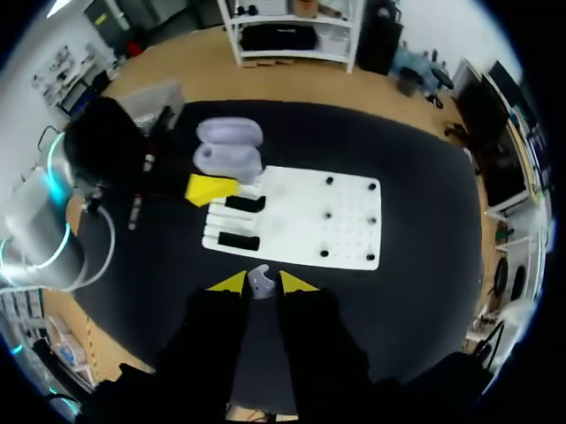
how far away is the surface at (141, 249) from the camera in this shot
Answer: 0.311 m from the camera.
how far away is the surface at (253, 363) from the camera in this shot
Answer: 0.241 m from the camera.
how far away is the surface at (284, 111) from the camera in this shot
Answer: 0.372 m from the camera.
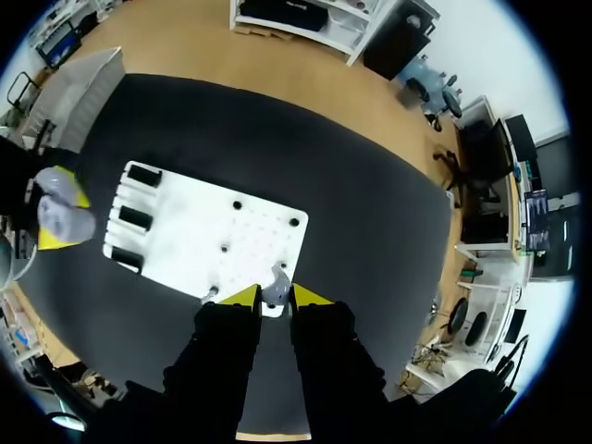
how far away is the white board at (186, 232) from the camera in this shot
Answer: 0.246 m from the camera.
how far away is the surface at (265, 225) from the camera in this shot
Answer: 0.269 m from the camera.
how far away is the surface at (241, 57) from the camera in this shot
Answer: 1.109 m from the camera.
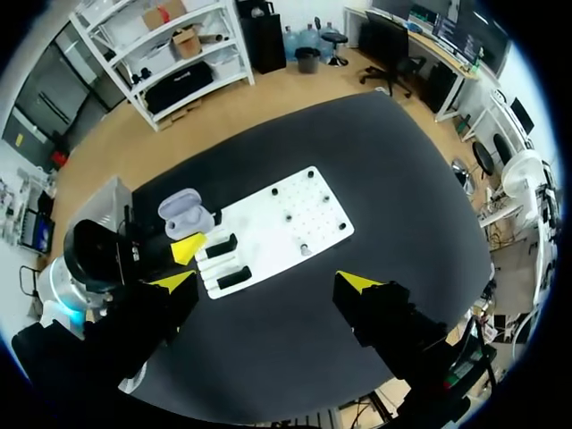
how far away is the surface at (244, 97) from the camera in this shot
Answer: 1.588 m from the camera.
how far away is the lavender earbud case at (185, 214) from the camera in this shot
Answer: 0.178 m from the camera.
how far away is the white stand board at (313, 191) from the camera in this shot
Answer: 0.362 m from the camera.
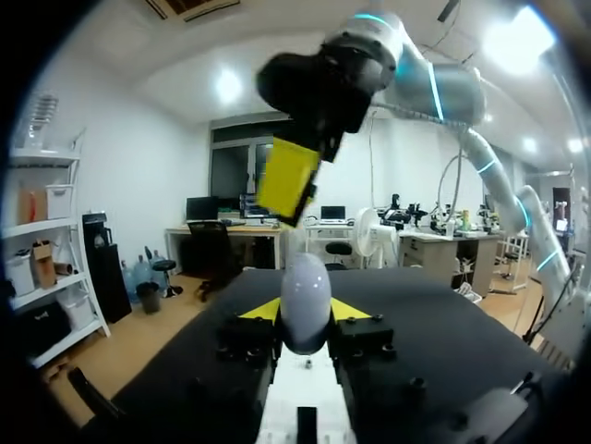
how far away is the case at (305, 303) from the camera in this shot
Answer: 0.085 m from the camera.
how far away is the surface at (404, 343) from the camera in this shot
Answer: 0.262 m from the camera.
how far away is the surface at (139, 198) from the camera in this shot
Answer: 1.720 m from the camera.
